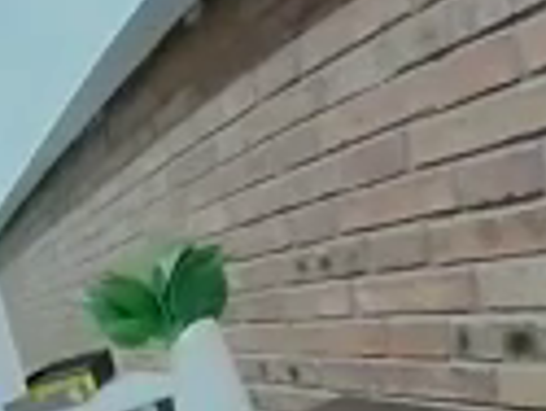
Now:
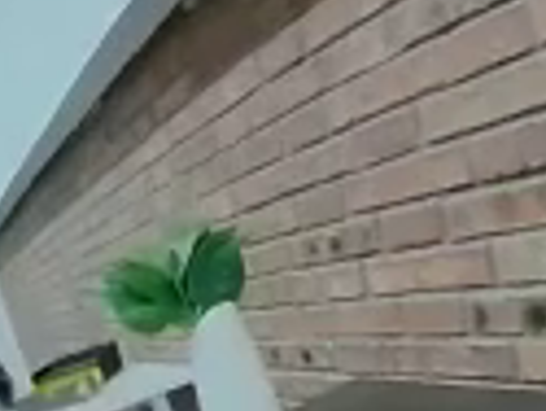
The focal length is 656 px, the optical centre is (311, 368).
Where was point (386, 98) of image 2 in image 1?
[377, 121]
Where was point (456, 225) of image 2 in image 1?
[441, 249]
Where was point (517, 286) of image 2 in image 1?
[499, 312]
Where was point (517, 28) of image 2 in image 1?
[506, 57]
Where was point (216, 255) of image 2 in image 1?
[197, 272]
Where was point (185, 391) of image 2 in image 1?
[167, 403]
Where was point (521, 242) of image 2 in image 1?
[504, 269]
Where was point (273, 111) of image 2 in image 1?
[268, 129]
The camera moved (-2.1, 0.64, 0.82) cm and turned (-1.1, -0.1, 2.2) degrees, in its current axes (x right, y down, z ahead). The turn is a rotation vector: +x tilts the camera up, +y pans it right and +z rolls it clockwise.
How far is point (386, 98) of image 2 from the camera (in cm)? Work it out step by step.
Same point in image 1: (377, 121)
Lens distortion: too large to triangulate
Depth: about 78.7 cm
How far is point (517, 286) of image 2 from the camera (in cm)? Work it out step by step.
Same point in image 1: (499, 312)
Lens distortion: too large to triangulate
Depth: about 72.7 cm
